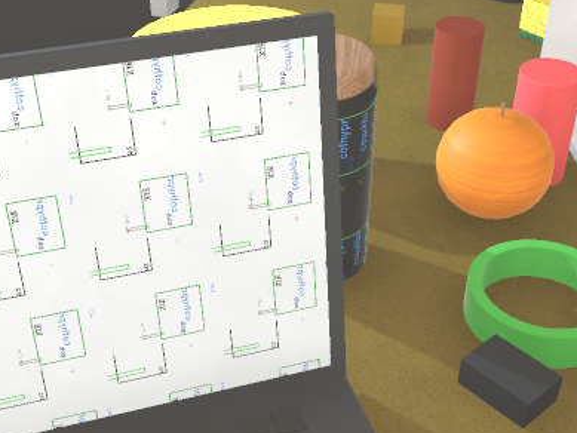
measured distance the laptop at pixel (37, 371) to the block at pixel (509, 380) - 248 millimetres
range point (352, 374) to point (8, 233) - 214 millimetres
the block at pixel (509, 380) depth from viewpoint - 482 millimetres
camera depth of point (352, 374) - 510 millimetres
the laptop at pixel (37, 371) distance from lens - 434 millimetres
